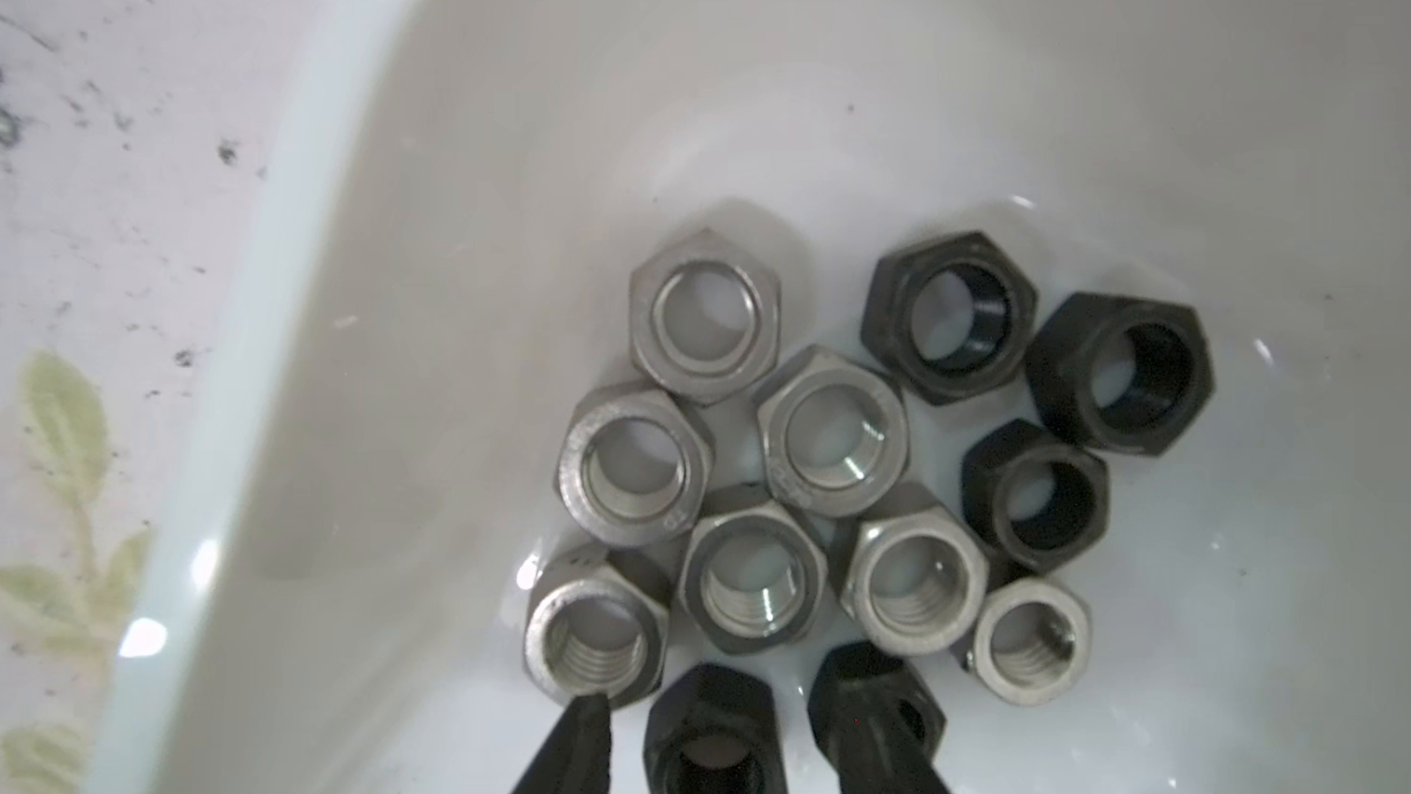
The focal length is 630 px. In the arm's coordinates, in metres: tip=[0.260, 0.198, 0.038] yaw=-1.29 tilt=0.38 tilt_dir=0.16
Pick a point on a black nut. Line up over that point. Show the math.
Black nut: pixel (716, 756)
Spot straight below the gripper: (718, 669)
Error right in the image ~ 0.000 m
Error up in the image ~ -0.017 m
Image right, in the arm's axes = (cos(yaw), sin(yaw)) = (cos(-1.29), sin(-1.29)) = (0.277, -0.961)
Image up, in the arm's axes = (-sin(yaw), cos(yaw)) = (0.961, 0.277)
Move = error right * image right + error up * image up = 0.000 * (0.277, -0.961) + (-0.017) * (0.961, 0.277) = (-0.016, -0.005) m
New position = tip + move = (0.260, 0.198) + (-0.016, -0.005) = (0.244, 0.193) m
Length of the move = sqrt((-0.016)**2 + (-0.005)**2) = 0.017 m
Lined up before moving (within 0.02 m)? 0.017 < 0.02, so yes
